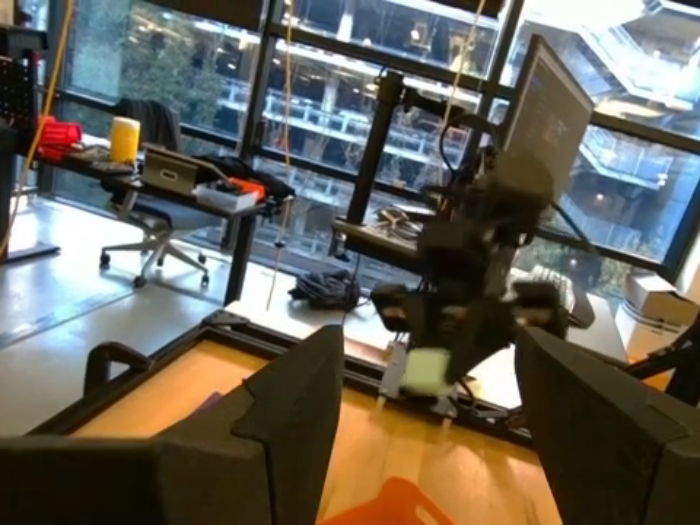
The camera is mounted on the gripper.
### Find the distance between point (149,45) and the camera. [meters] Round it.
3.7 m

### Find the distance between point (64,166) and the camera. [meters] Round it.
2.2 m

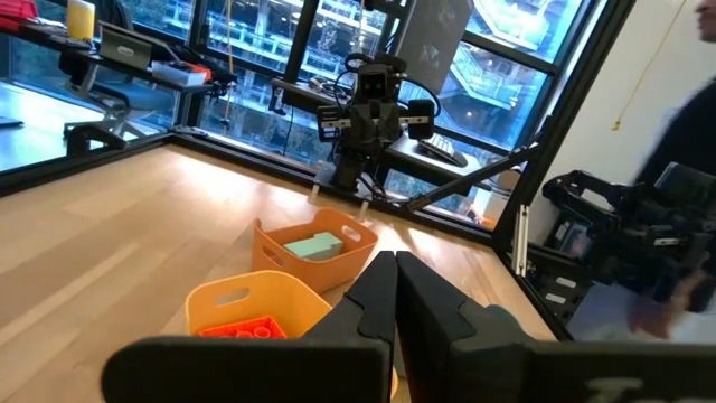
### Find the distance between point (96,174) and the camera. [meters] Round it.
0.5 m

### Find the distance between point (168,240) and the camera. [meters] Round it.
0.4 m

